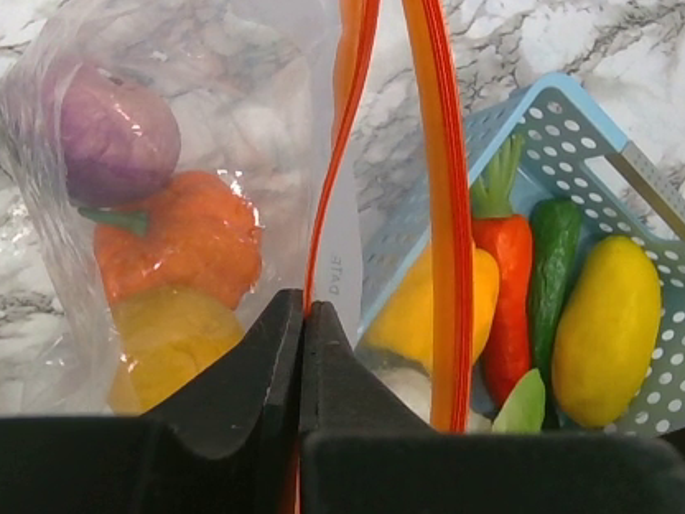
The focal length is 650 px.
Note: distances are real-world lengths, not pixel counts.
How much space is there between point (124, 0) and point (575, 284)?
0.318 metres

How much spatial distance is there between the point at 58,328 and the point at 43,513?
1.098ft

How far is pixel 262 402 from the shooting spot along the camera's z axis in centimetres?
8.6

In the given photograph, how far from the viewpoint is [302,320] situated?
128mm

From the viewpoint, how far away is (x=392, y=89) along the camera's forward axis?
396 mm

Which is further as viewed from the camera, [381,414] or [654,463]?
[381,414]

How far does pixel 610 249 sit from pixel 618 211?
2.4 centimetres

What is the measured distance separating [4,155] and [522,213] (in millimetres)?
311

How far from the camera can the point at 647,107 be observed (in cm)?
46.5

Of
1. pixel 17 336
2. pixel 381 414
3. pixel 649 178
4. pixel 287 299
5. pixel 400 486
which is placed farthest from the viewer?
pixel 649 178

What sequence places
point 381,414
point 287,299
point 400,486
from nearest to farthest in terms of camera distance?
point 400,486
point 381,414
point 287,299

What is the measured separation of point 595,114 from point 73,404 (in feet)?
1.044

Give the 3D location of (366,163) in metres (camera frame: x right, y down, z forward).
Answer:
(0.014, -0.057, 0.393)

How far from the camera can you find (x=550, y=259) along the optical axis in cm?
40.5

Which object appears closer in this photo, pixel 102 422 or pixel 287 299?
pixel 102 422

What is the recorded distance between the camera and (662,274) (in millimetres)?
429

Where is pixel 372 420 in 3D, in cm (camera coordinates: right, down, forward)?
(0.4, 2.0, 8.1)

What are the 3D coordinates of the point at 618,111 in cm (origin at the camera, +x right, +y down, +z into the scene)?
(19.6, -10.3, 45.6)

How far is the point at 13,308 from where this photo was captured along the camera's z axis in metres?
0.329

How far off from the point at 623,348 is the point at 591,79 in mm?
186

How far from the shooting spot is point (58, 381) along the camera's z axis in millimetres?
338

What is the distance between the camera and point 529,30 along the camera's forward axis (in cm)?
42.7

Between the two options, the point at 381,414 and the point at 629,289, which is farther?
the point at 629,289
